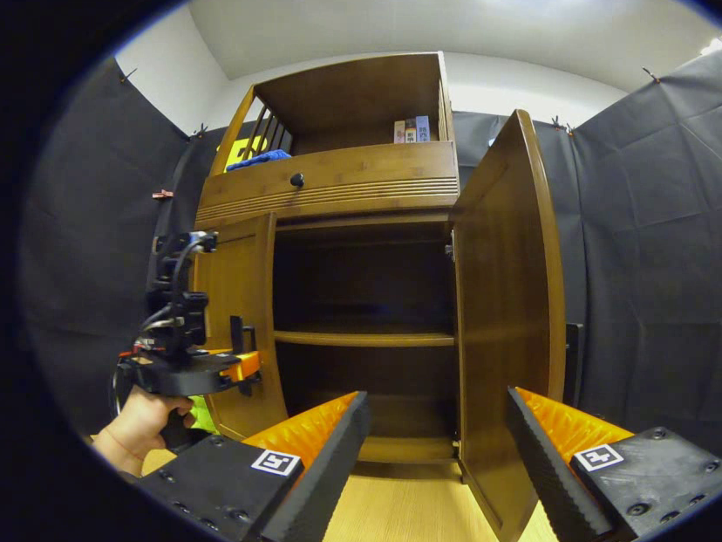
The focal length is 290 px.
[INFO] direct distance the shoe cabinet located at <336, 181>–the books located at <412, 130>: 42.8 cm
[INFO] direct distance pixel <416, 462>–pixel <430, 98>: 111.6 cm
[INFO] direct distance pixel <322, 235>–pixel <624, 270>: 98.6 cm
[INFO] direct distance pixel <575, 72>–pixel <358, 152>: 278.1 cm
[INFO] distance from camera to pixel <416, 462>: 40.9 cm
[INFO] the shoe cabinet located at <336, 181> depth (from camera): 48.9 cm
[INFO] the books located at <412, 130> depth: 73.7 cm
